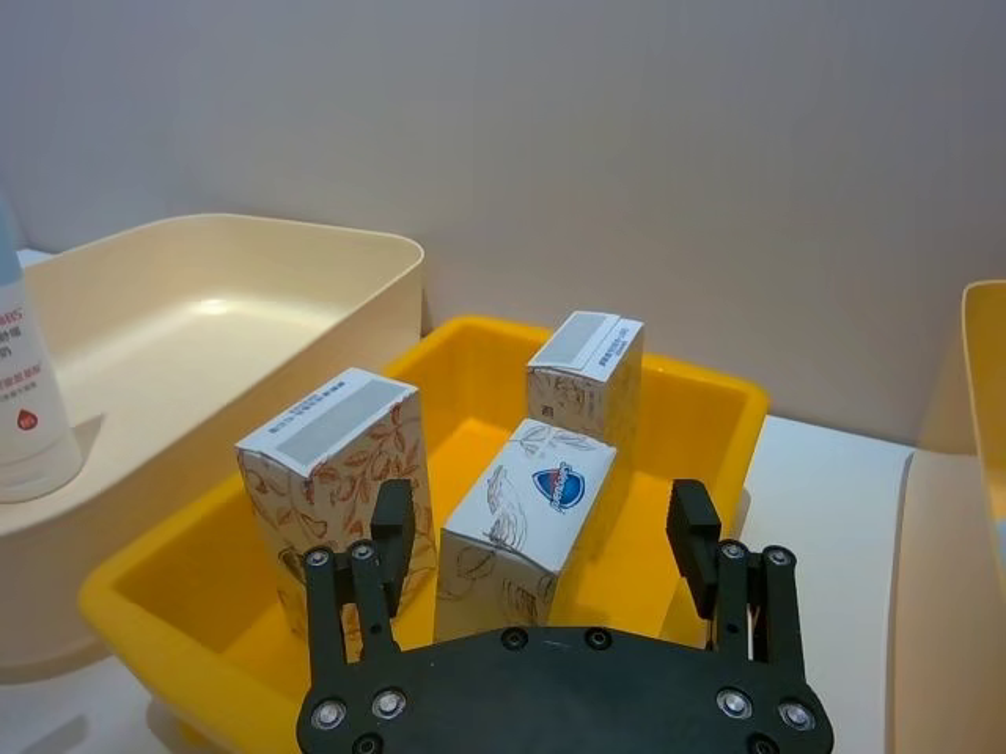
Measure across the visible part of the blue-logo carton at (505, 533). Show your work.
Real span ≈ 3.5 cm
Opposite edges: (453, 511), (568, 561)
Span in the image = sqrt((568 - 453)^2 + (561 - 511)^2) = 125 px
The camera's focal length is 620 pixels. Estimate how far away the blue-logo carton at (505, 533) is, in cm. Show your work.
Depth = focal length * real span / span in the image = 620 * 3.5 / 125 = 17.4 cm
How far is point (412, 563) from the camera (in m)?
0.262
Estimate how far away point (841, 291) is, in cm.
36.0
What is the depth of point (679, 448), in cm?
32.4
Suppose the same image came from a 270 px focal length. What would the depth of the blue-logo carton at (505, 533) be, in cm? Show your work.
Depth = focal length * real span / span in the image = 270 * 3.5 / 125 = 7.6 cm
